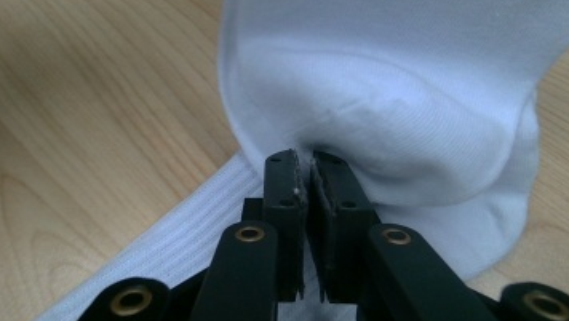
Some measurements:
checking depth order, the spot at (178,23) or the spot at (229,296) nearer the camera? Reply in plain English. The spot at (229,296) is closer to the camera.
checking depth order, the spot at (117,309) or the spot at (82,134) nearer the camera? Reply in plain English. The spot at (117,309) is closer to the camera.
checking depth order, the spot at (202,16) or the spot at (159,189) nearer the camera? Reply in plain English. The spot at (159,189) is closer to the camera.
